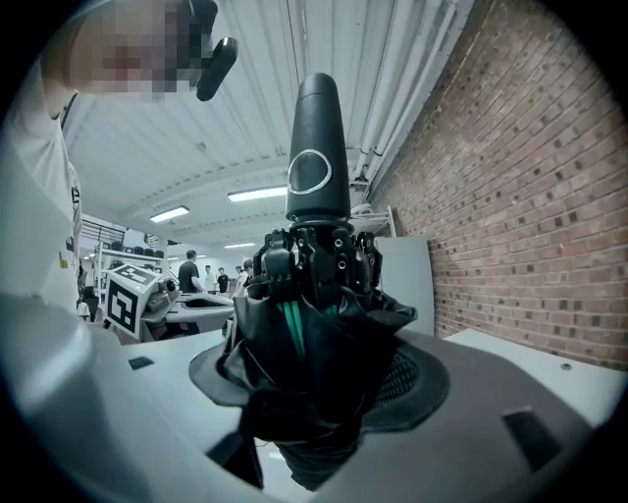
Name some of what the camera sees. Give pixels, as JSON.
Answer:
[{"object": "umbrella", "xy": [314, 325]}]

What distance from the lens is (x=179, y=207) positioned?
82.26 inches

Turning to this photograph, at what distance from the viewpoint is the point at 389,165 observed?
1692 millimetres

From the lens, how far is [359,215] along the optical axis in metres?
1.754

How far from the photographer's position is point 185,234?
3763 millimetres

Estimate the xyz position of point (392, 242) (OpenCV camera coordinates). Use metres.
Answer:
(0.641, -0.060, 1.125)

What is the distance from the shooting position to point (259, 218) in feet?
12.723

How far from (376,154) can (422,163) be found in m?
0.563

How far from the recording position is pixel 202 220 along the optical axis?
3483 mm

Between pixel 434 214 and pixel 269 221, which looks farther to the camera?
pixel 269 221

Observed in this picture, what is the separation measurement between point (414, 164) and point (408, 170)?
11.9 cm

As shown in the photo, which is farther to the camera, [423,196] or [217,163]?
[217,163]

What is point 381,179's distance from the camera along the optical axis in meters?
1.995

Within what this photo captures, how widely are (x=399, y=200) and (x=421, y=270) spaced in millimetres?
933

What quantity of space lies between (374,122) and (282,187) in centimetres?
144.4

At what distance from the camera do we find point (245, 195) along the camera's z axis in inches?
82.69

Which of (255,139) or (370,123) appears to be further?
(255,139)

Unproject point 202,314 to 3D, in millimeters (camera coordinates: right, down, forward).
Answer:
(-145, 85, 155)
